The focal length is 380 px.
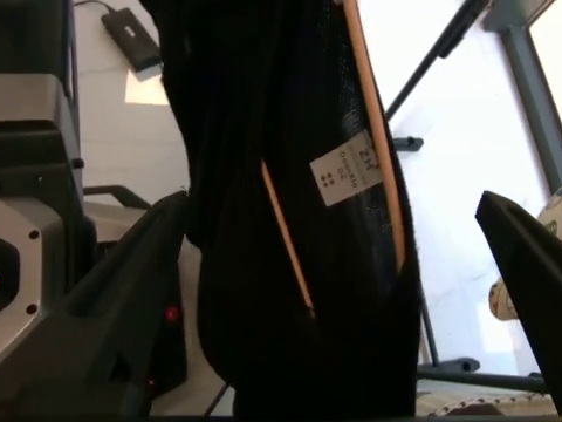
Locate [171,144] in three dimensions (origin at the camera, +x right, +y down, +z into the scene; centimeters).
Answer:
(-32.0, -19.4, 113.3)

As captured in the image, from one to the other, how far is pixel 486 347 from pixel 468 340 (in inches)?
2.39

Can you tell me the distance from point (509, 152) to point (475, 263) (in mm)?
483

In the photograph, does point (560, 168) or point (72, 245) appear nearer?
point (72, 245)

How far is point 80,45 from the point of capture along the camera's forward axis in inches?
46.98

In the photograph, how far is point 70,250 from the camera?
0.35 m

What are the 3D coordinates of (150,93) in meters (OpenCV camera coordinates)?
(-0.397, -0.359, 1.178)

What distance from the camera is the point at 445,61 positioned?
4.851ft

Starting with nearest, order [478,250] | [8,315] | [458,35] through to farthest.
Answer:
[8,315]
[458,35]
[478,250]

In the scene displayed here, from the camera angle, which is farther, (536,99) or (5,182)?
(536,99)

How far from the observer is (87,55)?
118.9 cm

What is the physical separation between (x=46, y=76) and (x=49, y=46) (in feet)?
0.12

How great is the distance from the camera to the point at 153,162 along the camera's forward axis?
43.61 inches

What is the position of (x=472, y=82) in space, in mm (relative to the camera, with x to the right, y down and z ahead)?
(765, -513, 1469)

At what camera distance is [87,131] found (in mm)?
1113

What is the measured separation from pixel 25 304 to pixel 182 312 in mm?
497

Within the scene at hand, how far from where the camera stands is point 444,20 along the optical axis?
5.084 ft

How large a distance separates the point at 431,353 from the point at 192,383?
0.71 metres

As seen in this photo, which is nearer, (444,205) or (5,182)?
(5,182)

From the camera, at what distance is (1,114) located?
0.35 meters

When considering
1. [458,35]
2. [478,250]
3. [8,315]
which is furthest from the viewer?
[478,250]

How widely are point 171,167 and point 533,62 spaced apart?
1.47 m

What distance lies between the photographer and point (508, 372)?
112.2cm
